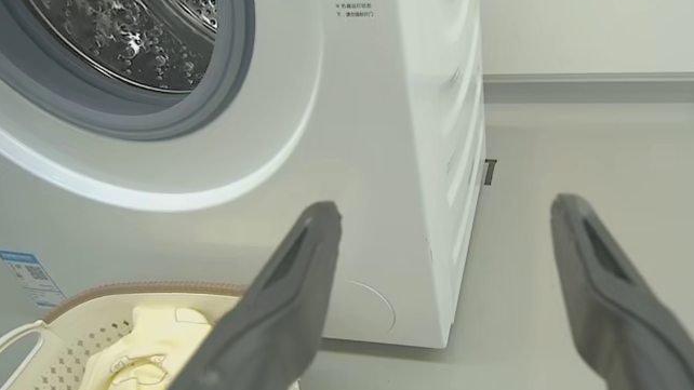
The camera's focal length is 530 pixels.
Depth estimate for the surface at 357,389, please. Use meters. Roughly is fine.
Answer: 0.64 meters
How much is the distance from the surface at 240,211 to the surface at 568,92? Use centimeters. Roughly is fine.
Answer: 82 centimeters
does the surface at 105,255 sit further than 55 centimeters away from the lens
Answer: Yes
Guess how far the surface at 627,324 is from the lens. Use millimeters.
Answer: 77 millimeters
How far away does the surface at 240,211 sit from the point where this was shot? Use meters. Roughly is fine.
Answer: 0.58 meters
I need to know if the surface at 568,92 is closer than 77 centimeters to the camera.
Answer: No
